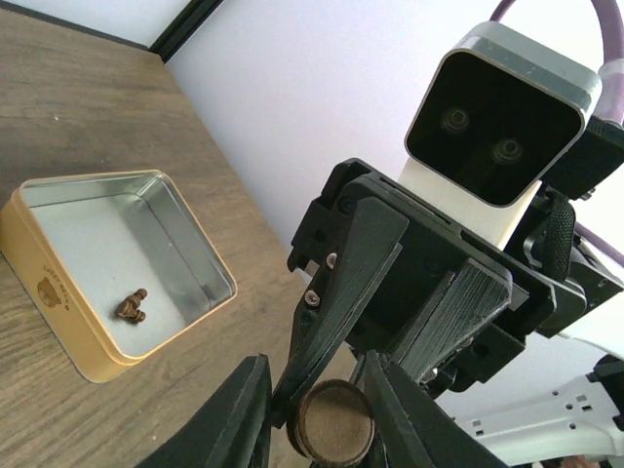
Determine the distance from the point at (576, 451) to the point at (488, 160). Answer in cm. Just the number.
38.9
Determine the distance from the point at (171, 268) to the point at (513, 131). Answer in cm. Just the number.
44.0
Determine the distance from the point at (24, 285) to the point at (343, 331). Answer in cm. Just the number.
34.2
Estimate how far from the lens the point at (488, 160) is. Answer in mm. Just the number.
121
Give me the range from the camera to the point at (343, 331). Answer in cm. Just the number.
10.8
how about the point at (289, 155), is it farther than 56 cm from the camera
yes
